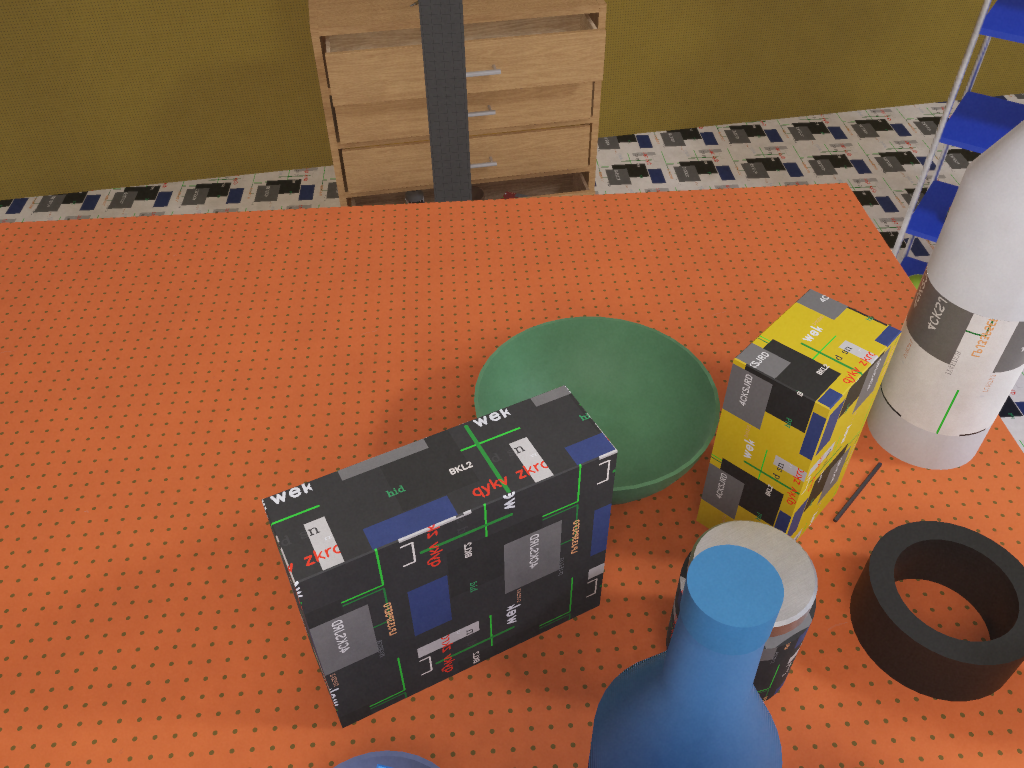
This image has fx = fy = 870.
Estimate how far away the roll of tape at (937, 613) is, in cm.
57.0
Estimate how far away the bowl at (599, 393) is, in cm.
70.6
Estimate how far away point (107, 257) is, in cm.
90.6
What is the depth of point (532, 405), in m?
0.516
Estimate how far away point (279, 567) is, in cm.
63.2
